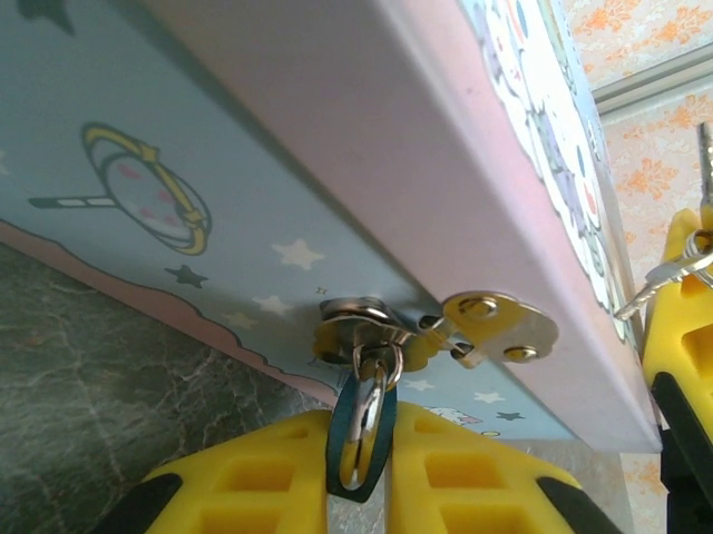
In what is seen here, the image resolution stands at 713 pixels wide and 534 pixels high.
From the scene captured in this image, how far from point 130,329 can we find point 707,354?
12.3cm

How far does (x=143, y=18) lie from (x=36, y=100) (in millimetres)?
19

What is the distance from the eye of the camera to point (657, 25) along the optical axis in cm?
51.3

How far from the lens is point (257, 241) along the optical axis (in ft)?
0.206

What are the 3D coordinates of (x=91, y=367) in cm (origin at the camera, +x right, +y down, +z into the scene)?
(-4.6, 1.8, 7.7)

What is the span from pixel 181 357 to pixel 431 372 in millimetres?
53

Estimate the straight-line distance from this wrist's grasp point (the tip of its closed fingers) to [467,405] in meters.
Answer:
0.033

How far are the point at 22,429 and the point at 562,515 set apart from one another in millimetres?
79

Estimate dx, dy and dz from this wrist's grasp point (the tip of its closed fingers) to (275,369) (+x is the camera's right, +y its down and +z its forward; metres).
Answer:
(-0.019, -0.011, 0.010)

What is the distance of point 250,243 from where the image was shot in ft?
0.206

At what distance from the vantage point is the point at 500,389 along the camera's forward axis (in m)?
0.100

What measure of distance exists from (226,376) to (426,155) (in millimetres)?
74

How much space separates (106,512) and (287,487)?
34mm

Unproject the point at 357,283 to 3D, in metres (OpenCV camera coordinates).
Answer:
(0.001, 0.002, 0.068)

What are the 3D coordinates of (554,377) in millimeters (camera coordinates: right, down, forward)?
(37, 20, 79)

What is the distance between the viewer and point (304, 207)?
55 millimetres

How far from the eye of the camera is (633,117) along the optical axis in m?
0.595

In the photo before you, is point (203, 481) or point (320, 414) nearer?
point (203, 481)

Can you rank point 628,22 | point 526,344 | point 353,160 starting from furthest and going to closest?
1. point 628,22
2. point 526,344
3. point 353,160

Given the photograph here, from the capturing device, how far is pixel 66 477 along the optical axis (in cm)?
7.0

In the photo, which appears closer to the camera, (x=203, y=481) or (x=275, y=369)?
(x=203, y=481)

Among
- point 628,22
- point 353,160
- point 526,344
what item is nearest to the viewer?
point 353,160

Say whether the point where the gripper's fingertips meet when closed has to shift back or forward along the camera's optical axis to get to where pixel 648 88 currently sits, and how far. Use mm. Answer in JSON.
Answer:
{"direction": "forward", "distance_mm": 478}

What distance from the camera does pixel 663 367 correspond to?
0.099m

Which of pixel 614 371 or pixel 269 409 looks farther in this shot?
pixel 269 409

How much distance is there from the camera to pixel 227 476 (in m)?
0.068

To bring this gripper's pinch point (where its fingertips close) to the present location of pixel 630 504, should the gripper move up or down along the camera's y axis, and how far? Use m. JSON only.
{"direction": "down", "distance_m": 0.222}
